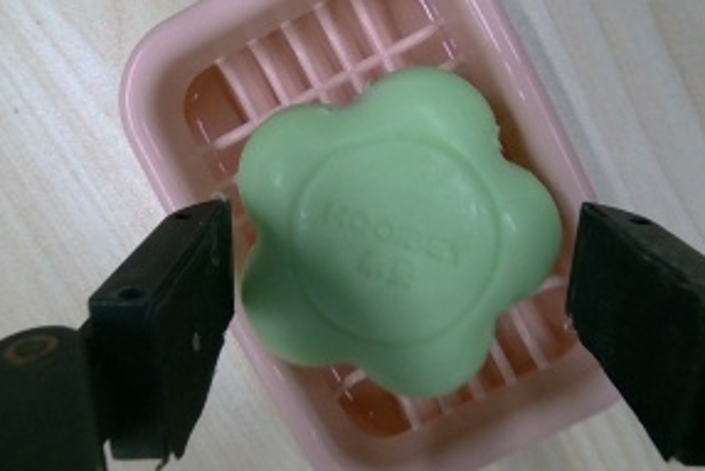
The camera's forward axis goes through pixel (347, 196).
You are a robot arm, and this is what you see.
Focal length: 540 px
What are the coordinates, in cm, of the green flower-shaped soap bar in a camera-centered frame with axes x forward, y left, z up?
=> (9.5, -1.1, -0.5)
